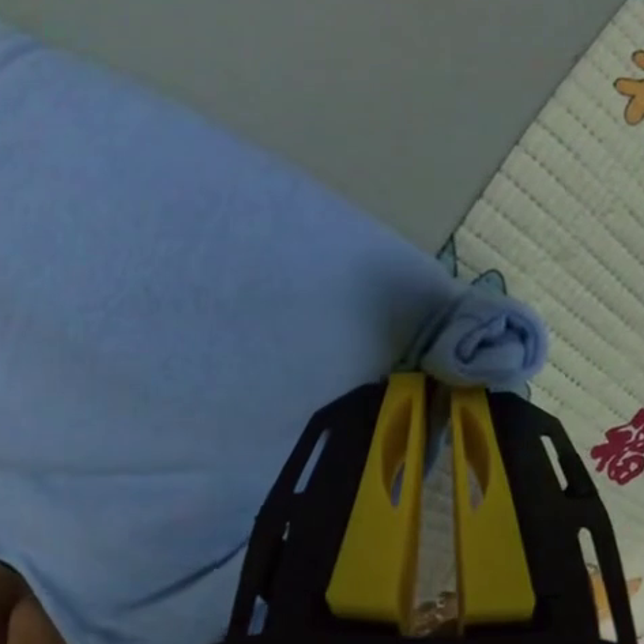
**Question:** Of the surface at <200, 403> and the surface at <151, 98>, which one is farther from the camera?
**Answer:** It would be the surface at <200, 403>.

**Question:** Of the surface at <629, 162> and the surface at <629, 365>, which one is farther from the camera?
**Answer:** It would be the surface at <629, 365>.

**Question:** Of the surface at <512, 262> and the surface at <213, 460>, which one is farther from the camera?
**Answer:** It would be the surface at <213, 460>.

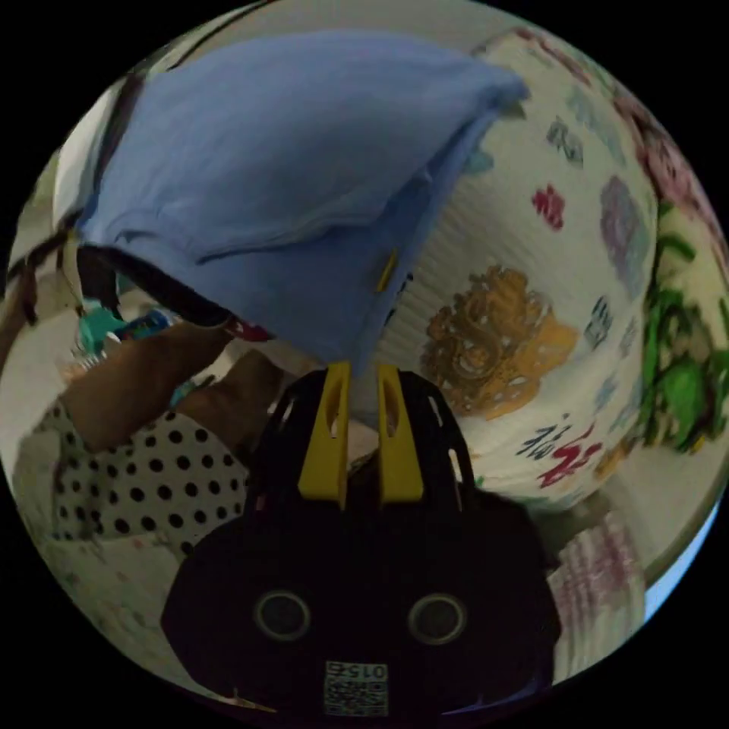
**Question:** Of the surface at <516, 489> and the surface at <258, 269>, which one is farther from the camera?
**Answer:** It would be the surface at <516, 489>.

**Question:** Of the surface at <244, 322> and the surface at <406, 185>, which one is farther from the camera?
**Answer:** It would be the surface at <244, 322>.

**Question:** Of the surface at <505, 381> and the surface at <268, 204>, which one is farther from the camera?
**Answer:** It would be the surface at <505, 381>.

